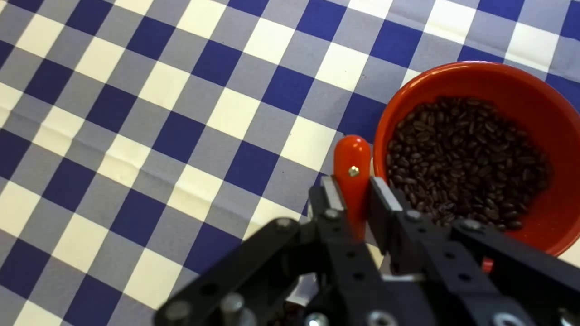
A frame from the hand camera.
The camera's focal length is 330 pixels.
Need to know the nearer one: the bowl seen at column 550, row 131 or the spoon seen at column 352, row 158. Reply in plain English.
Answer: The spoon, it seems.
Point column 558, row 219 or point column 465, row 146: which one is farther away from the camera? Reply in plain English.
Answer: It would be point column 465, row 146.
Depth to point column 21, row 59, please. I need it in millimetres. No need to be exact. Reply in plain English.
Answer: Point column 21, row 59 sits about 377 millimetres away.
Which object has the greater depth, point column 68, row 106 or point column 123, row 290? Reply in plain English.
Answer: The farther one is point column 68, row 106.
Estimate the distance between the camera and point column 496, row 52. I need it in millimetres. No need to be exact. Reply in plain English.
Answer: 329 millimetres from the camera.
